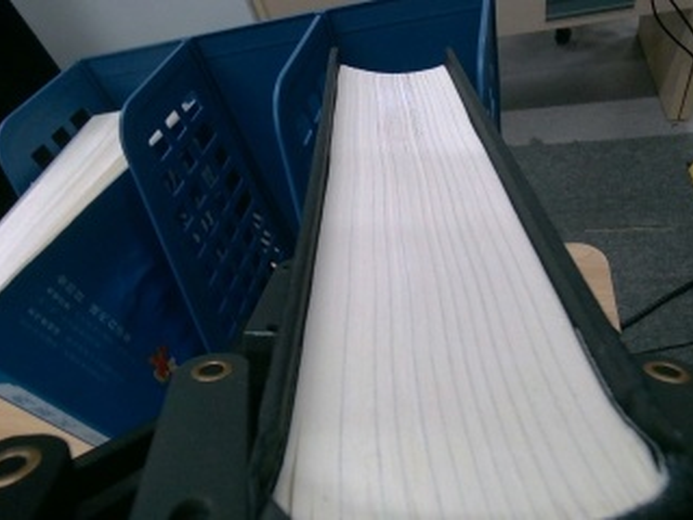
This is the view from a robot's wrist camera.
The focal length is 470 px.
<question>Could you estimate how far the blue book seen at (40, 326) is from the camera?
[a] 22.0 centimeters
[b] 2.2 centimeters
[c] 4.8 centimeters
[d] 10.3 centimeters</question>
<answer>[a] 22.0 centimeters</answer>
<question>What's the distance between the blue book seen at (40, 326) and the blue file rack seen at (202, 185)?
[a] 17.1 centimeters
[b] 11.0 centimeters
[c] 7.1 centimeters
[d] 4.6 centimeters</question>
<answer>[b] 11.0 centimeters</answer>
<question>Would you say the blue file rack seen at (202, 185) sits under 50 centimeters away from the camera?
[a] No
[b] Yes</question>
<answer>[b] Yes</answer>
